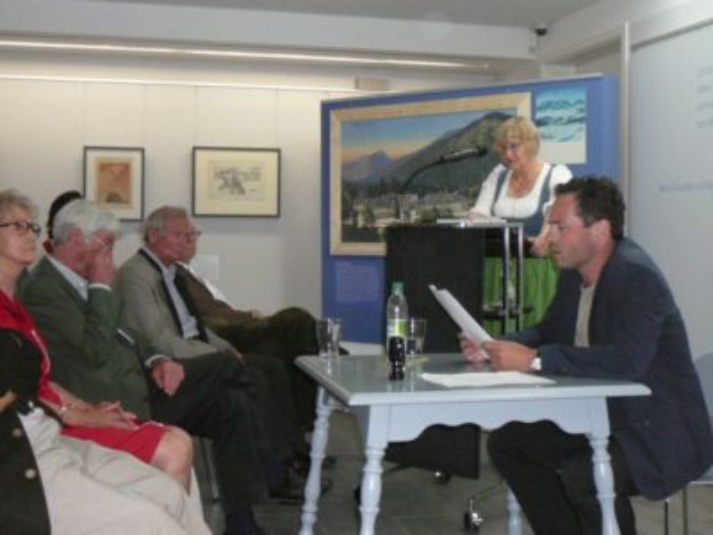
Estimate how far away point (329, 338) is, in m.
3.139
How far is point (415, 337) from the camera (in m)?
3.159
